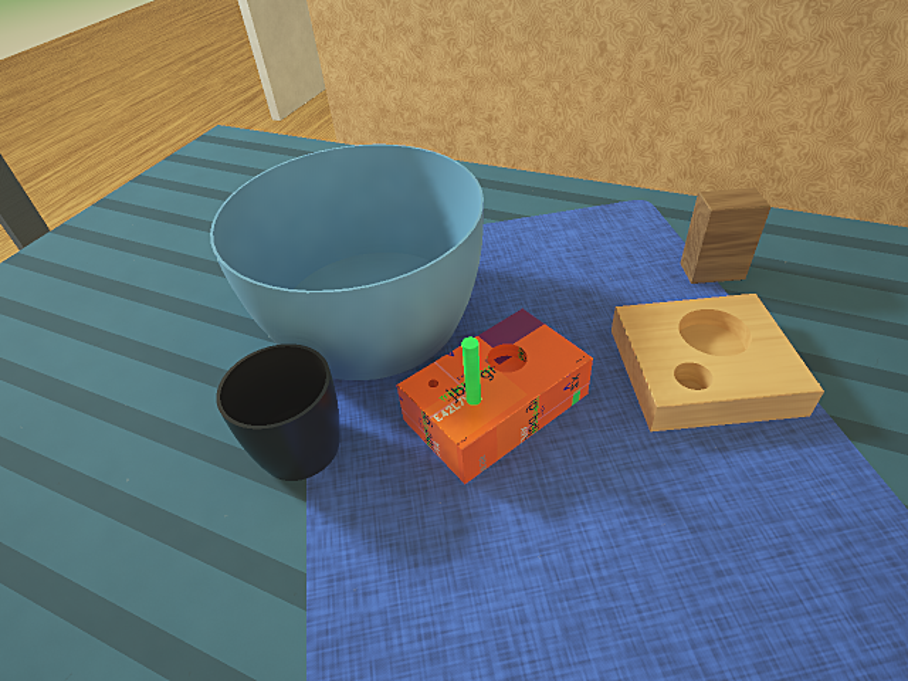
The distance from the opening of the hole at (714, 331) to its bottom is 0.013 metres.
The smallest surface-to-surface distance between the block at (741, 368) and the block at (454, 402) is 0.028 metres.
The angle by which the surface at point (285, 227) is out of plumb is 11°.
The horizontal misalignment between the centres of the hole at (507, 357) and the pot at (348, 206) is 0.121 metres.
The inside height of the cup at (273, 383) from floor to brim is 0.047 metres.
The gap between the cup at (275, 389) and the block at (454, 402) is 0.033 metres.
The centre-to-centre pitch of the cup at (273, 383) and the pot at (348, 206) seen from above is 0.116 metres.
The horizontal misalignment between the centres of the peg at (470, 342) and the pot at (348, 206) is 0.130 metres.
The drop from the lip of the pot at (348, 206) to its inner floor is 0.081 metres.
